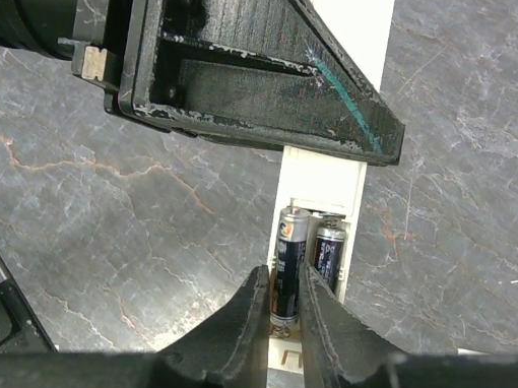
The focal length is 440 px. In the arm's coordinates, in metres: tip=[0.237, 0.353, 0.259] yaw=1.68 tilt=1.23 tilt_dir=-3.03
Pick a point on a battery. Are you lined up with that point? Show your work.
Battery: at (295, 215)
Where the gripper would land if it went straight down: (284, 275)
Error right in the picture ~ 0.004 m
Error up in the picture ~ 0.019 m
Picture right, in the arm's axes = (cos(yaw), sin(yaw)) = (cos(1.68), sin(1.68)) = (-0.109, 0.994)
Picture up, in the arm's axes = (-sin(yaw), cos(yaw)) = (-0.994, -0.109)
Move = error right * picture right + error up * picture up = 0.004 * (-0.109, 0.994) + 0.019 * (-0.994, -0.109) = (-0.019, 0.002) m
Goal = tip + move = (0.237, 0.353) + (-0.019, 0.002) = (0.218, 0.355) m
Length of the move = sqrt((-0.019)**2 + 0.002**2) = 0.019 m
Lined up (within 0.02 m)? 0.019 < 0.02, so yes
